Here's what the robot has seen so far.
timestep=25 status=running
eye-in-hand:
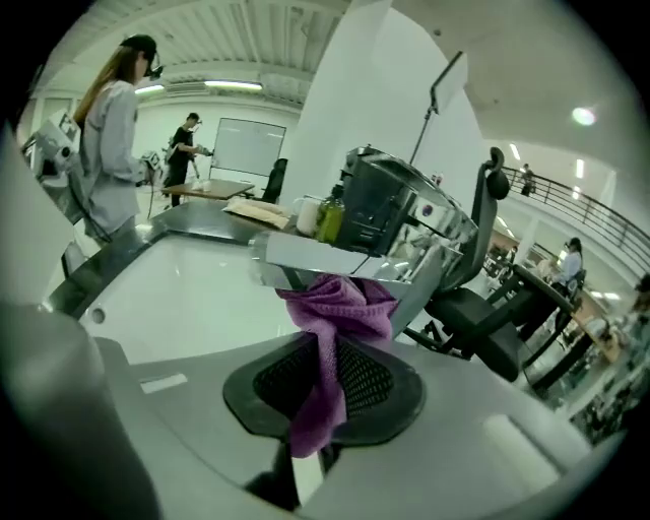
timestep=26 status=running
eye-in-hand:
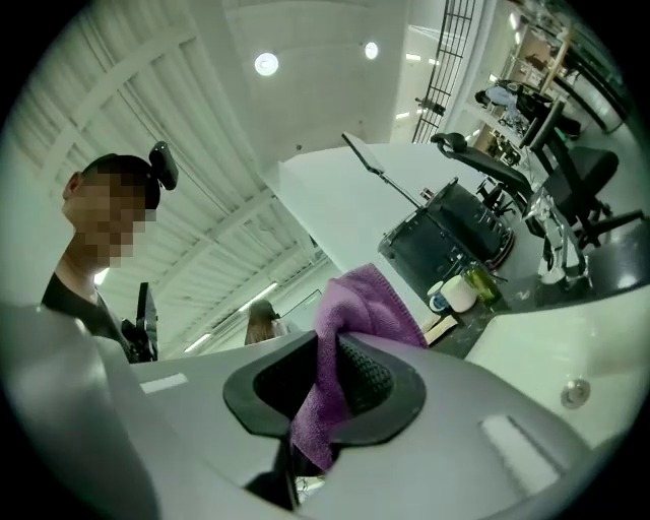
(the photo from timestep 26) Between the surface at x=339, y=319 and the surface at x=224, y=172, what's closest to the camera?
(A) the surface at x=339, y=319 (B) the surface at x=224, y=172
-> (A) the surface at x=339, y=319
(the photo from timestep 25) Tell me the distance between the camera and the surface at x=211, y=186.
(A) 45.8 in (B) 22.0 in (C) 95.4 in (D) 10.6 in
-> (A) 45.8 in
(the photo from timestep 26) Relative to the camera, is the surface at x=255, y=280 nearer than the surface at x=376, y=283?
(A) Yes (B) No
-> (B) No
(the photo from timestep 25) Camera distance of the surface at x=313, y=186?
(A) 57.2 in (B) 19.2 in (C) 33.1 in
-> (C) 33.1 in
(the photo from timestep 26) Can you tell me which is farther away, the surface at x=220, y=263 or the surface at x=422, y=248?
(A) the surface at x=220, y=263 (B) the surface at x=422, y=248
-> (A) the surface at x=220, y=263
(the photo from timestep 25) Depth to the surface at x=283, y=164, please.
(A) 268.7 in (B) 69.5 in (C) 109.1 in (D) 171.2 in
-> (B) 69.5 in
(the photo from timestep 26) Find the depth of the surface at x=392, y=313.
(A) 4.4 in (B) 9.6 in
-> (A) 4.4 in
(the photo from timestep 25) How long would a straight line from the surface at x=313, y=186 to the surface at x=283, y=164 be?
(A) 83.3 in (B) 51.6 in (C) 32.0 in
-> (B) 51.6 in
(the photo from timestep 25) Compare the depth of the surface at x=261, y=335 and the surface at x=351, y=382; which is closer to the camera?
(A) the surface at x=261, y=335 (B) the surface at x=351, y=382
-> (B) the surface at x=351, y=382
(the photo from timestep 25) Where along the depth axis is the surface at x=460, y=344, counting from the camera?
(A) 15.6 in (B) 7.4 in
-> (A) 15.6 in
